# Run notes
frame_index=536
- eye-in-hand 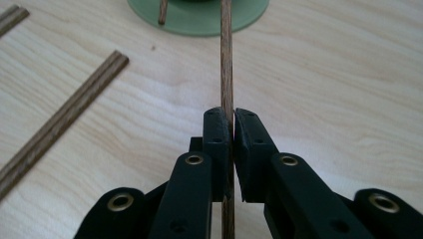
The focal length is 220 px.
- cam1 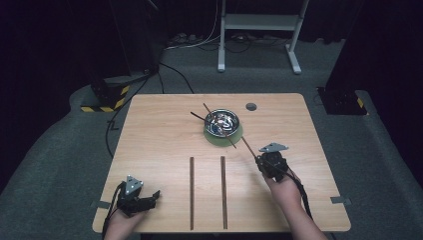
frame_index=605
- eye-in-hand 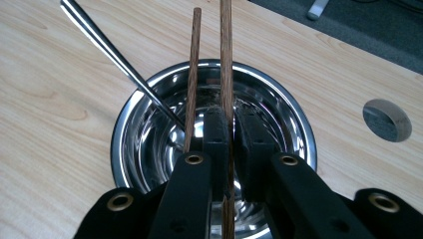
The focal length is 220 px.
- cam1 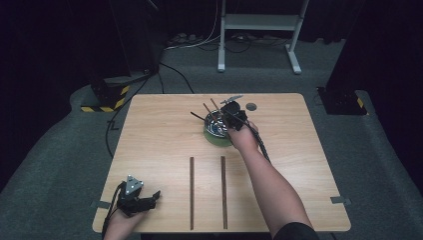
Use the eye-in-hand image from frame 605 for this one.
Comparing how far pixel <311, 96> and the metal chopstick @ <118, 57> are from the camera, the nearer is the metal chopstick @ <118, 57>.
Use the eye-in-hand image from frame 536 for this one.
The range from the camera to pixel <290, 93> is 189 millimetres.
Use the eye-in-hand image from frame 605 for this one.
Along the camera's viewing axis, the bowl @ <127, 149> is 144 millimetres out.
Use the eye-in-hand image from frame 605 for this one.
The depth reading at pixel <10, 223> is 162 millimetres.
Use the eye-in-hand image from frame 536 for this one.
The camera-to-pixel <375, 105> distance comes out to 190 millimetres.
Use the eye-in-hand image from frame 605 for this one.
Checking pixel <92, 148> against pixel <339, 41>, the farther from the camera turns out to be pixel <339, 41>.
